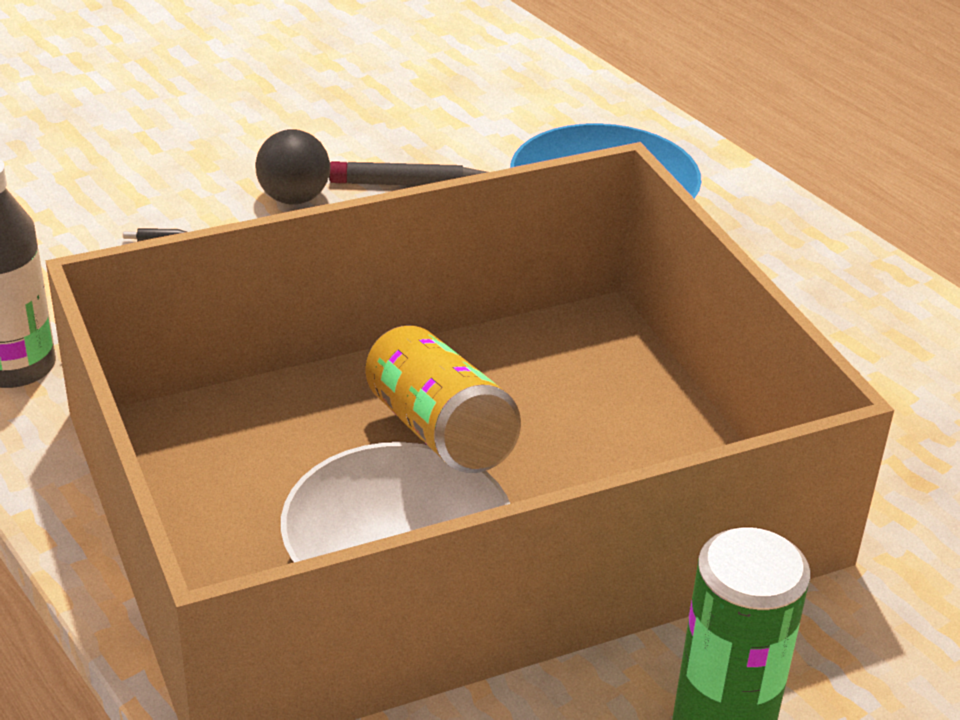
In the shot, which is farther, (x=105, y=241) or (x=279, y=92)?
(x=279, y=92)

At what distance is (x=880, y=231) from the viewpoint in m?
2.853

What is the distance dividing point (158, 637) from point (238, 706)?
2.68 inches

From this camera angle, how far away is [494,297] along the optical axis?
112.9cm

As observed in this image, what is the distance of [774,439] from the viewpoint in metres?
0.873

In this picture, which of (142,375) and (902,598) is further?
(142,375)

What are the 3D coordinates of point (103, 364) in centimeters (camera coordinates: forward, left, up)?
(103.1, 23.6, -0.3)

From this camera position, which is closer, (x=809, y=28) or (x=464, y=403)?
(x=464, y=403)

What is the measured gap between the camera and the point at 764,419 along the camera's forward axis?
3.339 ft

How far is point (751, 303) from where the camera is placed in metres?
1.001

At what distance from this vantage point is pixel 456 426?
0.926 m

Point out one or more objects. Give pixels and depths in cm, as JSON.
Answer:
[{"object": "marker", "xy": [396, 173], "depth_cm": 126.7}]

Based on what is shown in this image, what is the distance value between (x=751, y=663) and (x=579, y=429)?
29.2cm

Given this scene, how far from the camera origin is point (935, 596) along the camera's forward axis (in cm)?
95.2

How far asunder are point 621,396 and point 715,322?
8.1cm

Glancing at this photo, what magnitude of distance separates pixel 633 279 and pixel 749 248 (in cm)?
12.5

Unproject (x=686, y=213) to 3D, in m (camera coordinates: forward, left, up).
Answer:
(1.053, -0.133, 0.094)

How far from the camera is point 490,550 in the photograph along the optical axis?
83.0 centimetres
